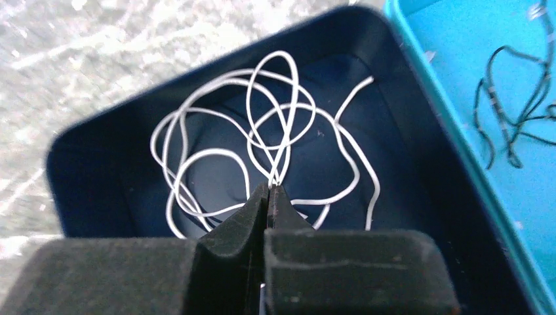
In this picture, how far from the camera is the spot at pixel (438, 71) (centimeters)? Depth: 18.3 centimeters.
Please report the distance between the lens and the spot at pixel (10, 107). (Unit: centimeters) That's 20.9 centimeters.
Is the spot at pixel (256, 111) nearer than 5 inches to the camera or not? no
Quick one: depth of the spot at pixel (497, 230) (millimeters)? Maybe 120 millimeters.
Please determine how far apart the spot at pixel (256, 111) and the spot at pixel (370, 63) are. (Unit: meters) Approximately 0.078 meters.
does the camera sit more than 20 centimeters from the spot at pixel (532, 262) no
